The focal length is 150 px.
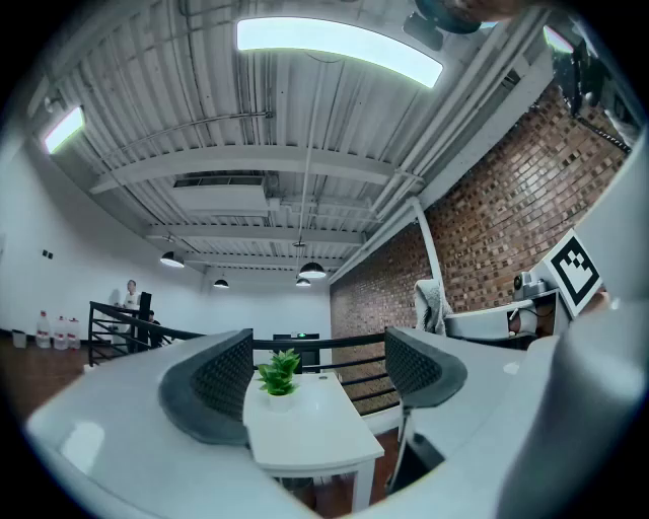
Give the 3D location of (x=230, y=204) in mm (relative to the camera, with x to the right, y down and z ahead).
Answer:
(-1350, -751, 1976)

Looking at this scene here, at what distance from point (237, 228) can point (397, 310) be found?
3.548 metres

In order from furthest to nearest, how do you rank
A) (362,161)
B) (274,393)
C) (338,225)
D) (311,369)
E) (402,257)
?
(338,225)
(402,257)
(362,161)
(311,369)
(274,393)

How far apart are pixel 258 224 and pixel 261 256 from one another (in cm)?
202.8

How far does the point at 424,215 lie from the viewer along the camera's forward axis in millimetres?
1702

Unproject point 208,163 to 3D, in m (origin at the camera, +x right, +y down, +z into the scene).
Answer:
(-1.317, -1.057, 1.352)

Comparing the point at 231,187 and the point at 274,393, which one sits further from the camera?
the point at 231,187

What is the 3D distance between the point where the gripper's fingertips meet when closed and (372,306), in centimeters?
332.4

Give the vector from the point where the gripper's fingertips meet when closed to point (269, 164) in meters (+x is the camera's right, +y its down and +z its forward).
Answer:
(-0.606, -1.063, 1.389)

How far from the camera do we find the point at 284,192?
2301mm

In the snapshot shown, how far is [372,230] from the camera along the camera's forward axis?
3436 millimetres

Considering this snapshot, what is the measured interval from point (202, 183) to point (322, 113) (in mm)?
1755

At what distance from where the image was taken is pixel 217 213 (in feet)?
7.117

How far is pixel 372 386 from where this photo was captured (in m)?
2.716

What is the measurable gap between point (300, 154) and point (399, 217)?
1.698 meters

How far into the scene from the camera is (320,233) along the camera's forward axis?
3449 mm

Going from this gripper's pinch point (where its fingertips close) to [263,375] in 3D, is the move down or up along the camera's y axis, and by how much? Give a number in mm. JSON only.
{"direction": "down", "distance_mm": 488}

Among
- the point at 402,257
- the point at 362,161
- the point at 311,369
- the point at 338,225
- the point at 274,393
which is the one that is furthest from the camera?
the point at 338,225

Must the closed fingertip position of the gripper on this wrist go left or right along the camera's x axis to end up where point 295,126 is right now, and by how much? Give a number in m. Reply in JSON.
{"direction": "left", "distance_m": 0.309}

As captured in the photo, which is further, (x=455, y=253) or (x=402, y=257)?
(x=402, y=257)

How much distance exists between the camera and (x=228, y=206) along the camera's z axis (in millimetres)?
2004

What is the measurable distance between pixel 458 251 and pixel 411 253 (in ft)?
2.617

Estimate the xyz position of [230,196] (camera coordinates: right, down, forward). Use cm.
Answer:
(-126.9, -81.8, 183.7)

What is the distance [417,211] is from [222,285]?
18.525 ft

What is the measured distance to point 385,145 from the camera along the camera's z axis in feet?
5.129

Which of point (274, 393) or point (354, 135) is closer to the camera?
point (274, 393)

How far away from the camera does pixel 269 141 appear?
4.911 feet
